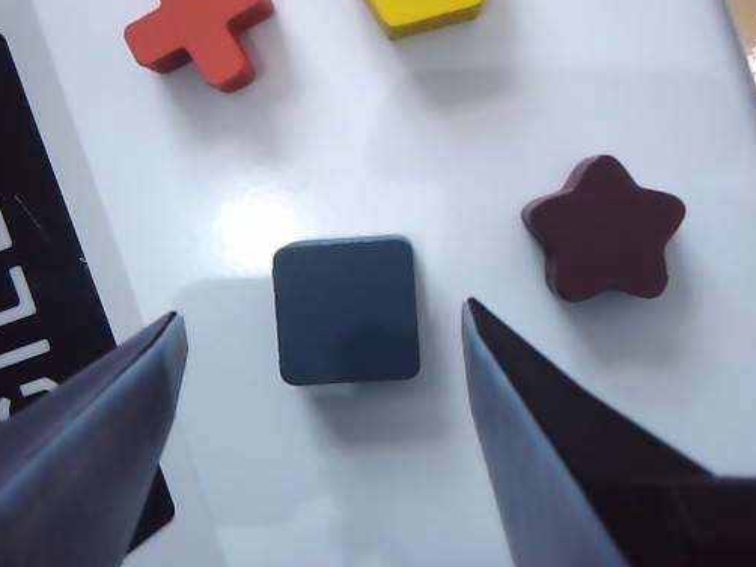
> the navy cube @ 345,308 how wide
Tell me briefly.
1.3 in, roughly.
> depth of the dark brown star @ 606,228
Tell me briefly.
Somewhere near 6.1 in.
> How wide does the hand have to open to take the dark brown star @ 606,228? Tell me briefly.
About 1.3 in.
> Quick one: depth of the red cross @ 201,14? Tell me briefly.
It's roughly 6.3 in from the lens.
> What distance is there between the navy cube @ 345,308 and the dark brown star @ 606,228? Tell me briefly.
Estimated: 2.4 in.
